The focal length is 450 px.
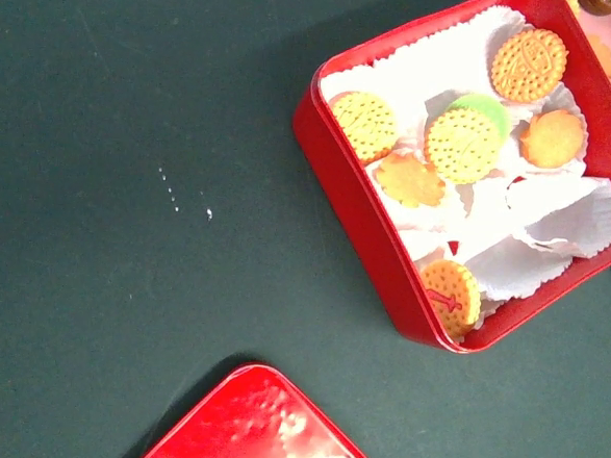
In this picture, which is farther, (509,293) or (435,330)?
(509,293)

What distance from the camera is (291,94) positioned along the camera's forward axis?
30.5 centimetres

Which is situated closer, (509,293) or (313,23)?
(509,293)

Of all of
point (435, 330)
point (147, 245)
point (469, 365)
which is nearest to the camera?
point (435, 330)

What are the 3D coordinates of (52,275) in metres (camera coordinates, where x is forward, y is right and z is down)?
(0.259, -0.148, 0.027)

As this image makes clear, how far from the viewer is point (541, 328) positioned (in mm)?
324

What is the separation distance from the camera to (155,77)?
0.29m

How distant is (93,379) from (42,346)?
0.114ft

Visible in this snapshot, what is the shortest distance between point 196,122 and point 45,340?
0.16m

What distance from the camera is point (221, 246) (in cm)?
28.2

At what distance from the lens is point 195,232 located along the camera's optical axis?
0.918ft

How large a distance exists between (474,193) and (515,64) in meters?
0.10

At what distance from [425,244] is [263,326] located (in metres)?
0.11

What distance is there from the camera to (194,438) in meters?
0.26

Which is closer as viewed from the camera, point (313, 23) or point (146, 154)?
point (146, 154)

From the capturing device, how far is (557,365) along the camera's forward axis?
323 mm

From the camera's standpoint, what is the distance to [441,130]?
0.29m

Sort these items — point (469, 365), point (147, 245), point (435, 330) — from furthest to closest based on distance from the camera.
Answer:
point (469, 365)
point (147, 245)
point (435, 330)

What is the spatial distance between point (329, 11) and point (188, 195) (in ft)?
0.53

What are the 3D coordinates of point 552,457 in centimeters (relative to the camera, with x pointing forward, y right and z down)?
(31.3, 17.1, 15.8)

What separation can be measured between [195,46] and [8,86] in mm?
115

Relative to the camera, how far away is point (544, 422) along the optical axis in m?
0.32

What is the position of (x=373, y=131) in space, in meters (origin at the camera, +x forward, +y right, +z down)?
(0.296, 0.044, -0.063)
